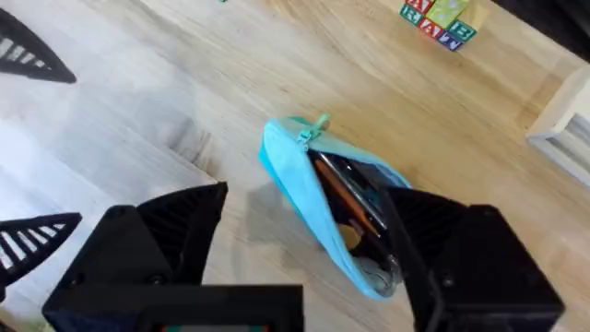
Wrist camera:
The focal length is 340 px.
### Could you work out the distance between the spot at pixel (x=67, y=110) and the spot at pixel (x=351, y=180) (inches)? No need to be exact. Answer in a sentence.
A string stretched from the spot at pixel (x=67, y=110) to the spot at pixel (x=351, y=180) would measure 15 in.

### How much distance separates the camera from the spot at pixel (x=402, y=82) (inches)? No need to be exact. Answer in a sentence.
The picture puts the spot at pixel (x=402, y=82) at a depth of 17 in.

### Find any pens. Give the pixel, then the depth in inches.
(x=349, y=198), 15 in

